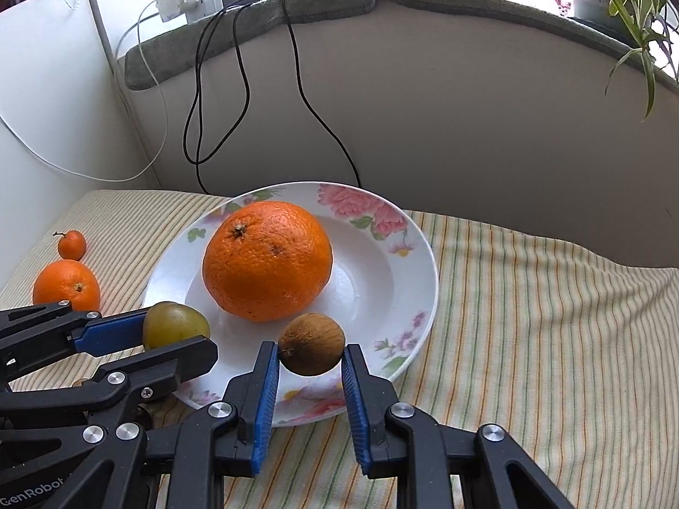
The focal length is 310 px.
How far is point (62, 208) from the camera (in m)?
0.377
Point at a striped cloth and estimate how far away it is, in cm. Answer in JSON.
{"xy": [527, 309], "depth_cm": 16.0}
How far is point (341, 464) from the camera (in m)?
0.128
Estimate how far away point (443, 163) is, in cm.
32.9
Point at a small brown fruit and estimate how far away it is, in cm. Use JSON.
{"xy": [311, 344], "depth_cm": 11.2}
